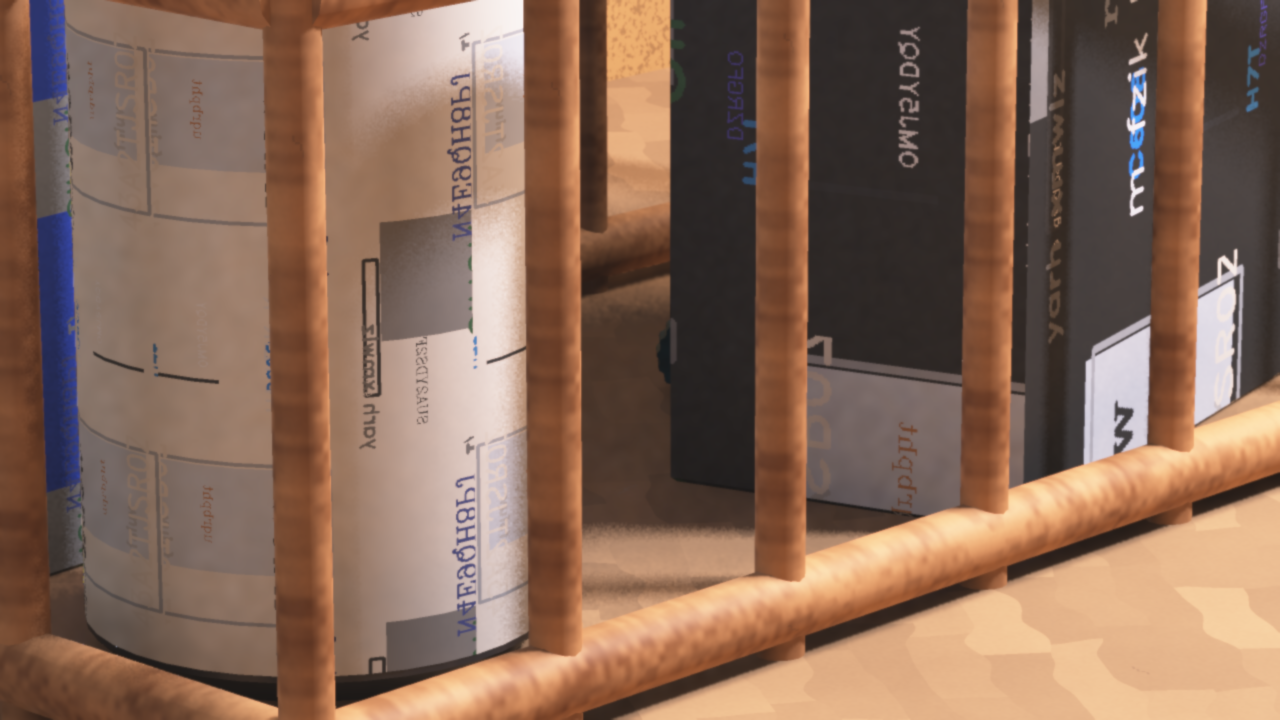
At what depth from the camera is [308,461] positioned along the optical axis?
58.9 centimetres

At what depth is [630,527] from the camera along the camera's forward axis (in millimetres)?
728

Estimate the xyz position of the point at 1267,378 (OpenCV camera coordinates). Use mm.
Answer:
(107, 3, 809)

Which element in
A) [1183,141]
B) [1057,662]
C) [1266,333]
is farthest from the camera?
[1266,333]

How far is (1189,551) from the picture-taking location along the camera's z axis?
71.5cm

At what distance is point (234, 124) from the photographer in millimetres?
624

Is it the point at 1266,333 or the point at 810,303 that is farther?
the point at 1266,333

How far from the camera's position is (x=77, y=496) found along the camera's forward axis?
705 millimetres

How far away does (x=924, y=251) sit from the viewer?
0.721 m

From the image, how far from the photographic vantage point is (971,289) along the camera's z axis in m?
0.687

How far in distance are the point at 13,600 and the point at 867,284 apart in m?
0.157

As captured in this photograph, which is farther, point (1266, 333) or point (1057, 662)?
point (1266, 333)

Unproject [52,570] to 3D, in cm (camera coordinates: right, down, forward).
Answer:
(-8.7, 3.1, 70.3)

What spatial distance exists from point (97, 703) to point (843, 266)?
0.159 meters

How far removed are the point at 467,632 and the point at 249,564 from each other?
0.107ft

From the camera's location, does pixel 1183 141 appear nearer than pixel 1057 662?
No

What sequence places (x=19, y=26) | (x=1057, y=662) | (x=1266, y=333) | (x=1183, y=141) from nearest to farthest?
(x=19, y=26)
(x=1057, y=662)
(x=1183, y=141)
(x=1266, y=333)

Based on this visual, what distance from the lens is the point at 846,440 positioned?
28.93 inches

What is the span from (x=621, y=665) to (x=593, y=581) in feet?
0.216

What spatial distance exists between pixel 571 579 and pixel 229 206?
0.220ft

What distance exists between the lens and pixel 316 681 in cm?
59.7

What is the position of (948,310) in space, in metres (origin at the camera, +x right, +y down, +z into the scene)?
(0.047, -0.008, 0.721)

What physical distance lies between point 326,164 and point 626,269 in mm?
255
